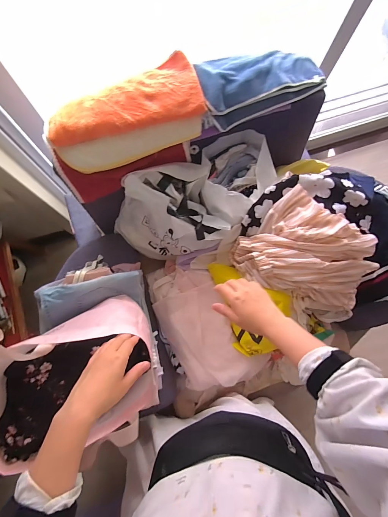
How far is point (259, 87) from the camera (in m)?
0.65
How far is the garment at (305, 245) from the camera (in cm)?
69.2
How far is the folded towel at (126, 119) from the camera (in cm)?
66.5
